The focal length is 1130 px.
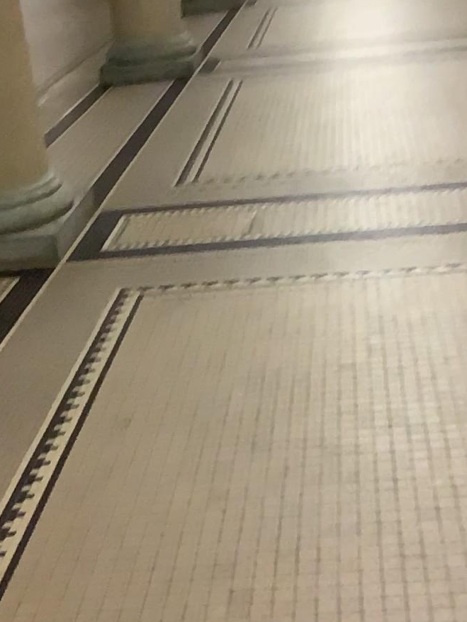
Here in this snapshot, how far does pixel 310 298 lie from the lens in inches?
150

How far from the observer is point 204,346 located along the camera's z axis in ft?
11.6

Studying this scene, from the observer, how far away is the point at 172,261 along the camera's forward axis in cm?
432

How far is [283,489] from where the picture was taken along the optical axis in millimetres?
2701

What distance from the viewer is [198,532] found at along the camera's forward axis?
8.44 feet

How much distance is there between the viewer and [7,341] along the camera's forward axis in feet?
12.3

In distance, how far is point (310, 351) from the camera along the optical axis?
11.2 ft
